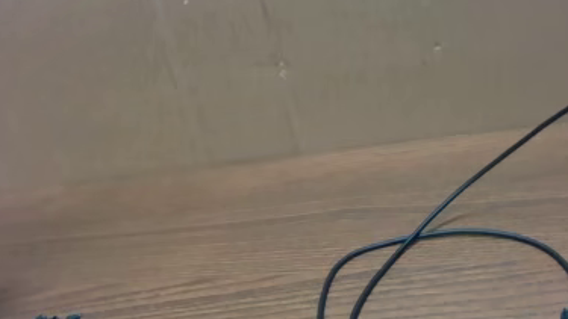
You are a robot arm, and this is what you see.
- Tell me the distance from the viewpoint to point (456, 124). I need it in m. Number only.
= 0.595
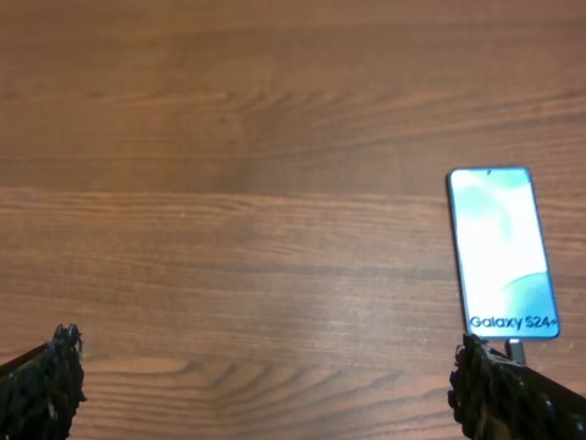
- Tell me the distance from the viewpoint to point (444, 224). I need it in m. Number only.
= 0.383
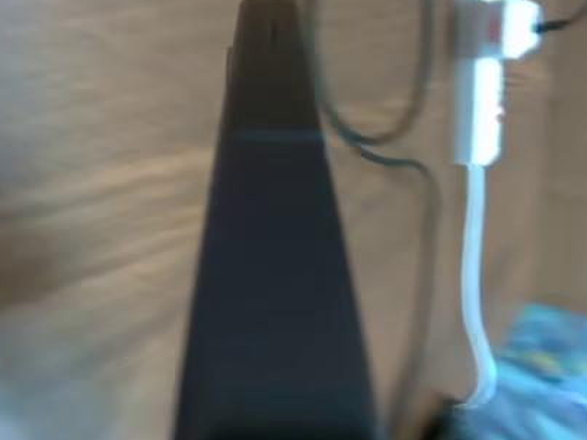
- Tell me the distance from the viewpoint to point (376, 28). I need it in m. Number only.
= 0.336
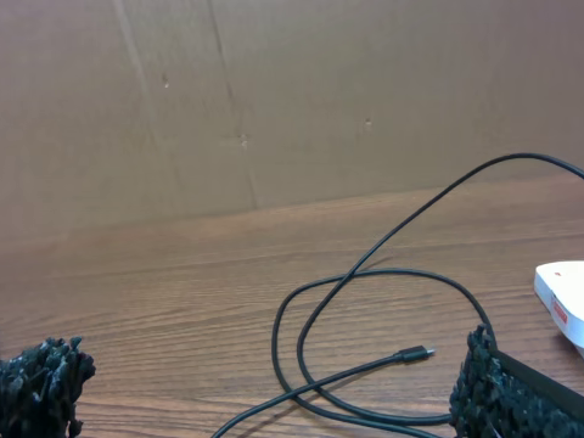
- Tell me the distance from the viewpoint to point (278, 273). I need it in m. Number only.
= 0.474
